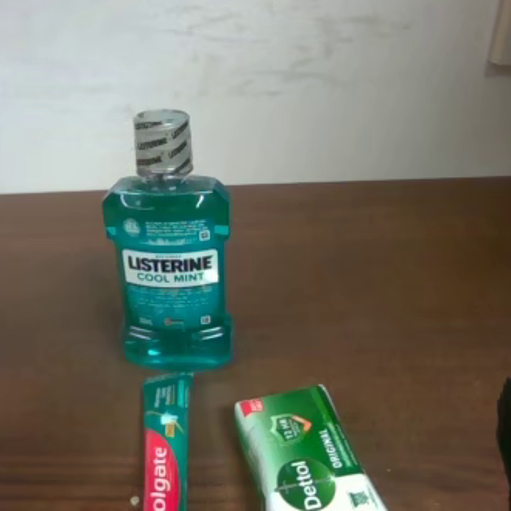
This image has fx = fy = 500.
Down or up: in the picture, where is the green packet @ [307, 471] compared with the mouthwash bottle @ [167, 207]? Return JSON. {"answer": "down"}
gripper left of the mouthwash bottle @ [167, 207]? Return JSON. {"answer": false}
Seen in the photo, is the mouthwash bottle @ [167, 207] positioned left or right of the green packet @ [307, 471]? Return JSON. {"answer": "left"}
